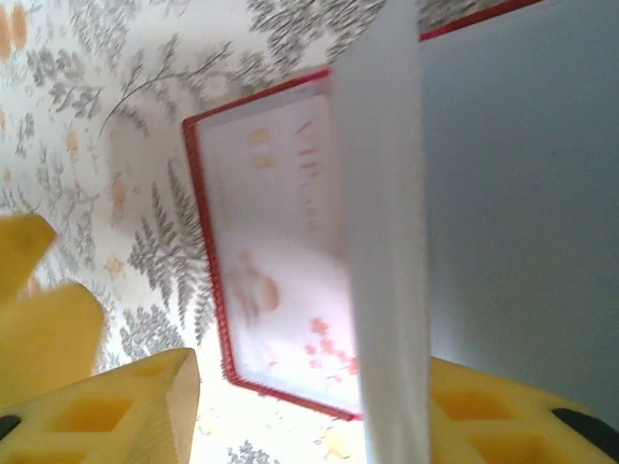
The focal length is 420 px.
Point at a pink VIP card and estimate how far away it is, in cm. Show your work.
Position in the image: (261, 154)
Edge pixels: (256, 95), (285, 397)
Span in pixels = sqrt((285 - 256)^2 + (397 - 95)^2) = 303 px
Real span: about 10.4 cm
Depth = focal length * real span / span in pixels = 420 * 10.4 / 303 = 14.4 cm
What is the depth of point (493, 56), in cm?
9.1
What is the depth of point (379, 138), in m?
0.105
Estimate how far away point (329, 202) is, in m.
0.116
